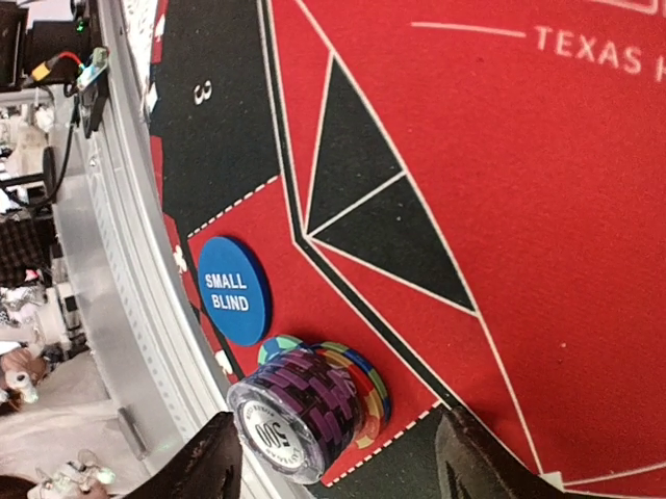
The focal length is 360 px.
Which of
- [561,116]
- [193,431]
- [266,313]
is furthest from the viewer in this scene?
[193,431]

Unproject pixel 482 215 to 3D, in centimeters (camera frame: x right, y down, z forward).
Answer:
(3.4, -0.7, 7.7)

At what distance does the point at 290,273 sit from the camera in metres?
0.123

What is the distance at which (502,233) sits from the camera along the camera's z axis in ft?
0.246

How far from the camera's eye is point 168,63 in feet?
0.506

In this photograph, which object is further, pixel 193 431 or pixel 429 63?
pixel 193 431

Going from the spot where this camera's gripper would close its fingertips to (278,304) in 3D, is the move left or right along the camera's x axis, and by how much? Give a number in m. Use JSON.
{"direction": "left", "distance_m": 0.022}

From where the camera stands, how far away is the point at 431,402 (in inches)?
3.78

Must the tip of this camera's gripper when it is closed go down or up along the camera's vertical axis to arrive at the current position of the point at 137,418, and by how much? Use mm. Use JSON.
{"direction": "down", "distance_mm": 182}

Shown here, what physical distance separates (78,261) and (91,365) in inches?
18.04

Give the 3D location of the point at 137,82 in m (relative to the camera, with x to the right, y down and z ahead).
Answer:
(-0.140, -0.118, 0.207)

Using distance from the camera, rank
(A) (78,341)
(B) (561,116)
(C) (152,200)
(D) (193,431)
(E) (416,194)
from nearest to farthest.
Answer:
(B) (561,116)
(E) (416,194)
(C) (152,200)
(D) (193,431)
(A) (78,341)

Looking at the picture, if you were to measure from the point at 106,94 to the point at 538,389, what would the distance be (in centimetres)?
33.3

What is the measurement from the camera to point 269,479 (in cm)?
18.4

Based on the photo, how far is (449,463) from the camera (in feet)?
0.281

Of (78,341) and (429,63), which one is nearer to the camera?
(429,63)

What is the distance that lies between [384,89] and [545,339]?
7.4 cm

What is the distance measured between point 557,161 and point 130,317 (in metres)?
0.320

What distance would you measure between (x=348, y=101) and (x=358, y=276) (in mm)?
50

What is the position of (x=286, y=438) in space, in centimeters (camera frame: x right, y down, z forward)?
(-1.4, 5.6, 9.3)

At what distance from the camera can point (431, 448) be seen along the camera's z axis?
99mm

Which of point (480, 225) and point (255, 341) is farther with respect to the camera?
point (255, 341)

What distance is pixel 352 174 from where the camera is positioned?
0.098 meters

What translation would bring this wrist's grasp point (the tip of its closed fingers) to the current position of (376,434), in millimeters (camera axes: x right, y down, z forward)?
(12, 9, 13)

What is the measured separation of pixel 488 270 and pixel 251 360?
0.115 meters

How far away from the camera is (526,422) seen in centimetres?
7.7

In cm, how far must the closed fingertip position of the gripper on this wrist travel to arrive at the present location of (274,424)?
1.9
